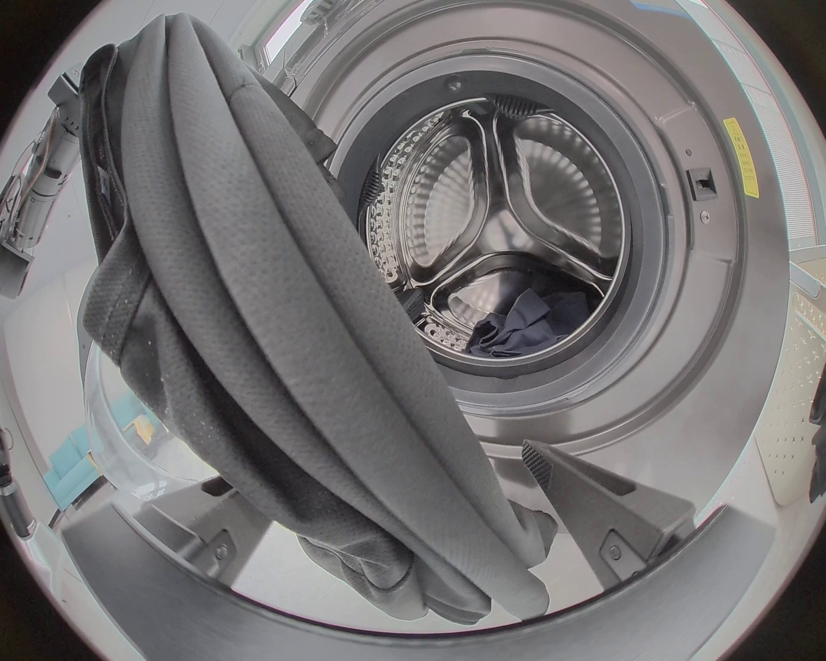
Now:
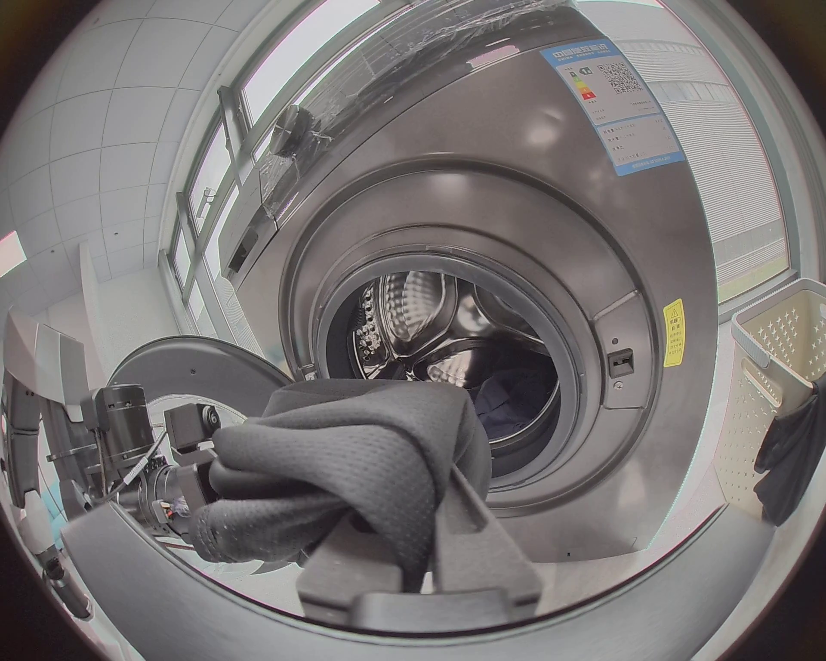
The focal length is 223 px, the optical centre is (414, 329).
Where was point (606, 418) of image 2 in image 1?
[695, 272]
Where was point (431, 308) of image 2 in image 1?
[456, 226]
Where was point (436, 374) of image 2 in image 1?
[457, 306]
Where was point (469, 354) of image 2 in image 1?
[497, 279]
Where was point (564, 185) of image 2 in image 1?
out of view
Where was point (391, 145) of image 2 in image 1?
out of view
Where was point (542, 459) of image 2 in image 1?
[616, 346]
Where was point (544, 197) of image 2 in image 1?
out of view
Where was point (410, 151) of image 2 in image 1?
out of view
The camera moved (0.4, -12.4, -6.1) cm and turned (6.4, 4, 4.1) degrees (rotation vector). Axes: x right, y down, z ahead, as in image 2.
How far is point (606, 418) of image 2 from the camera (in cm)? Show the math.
Match in image 1: (695, 272)
Lens distortion: too large to triangulate
Depth by eye ≈ 15.6 cm
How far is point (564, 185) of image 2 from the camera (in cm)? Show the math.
Match in image 1: out of view, so can't triangulate
Depth by eye ≈ 11.5 cm
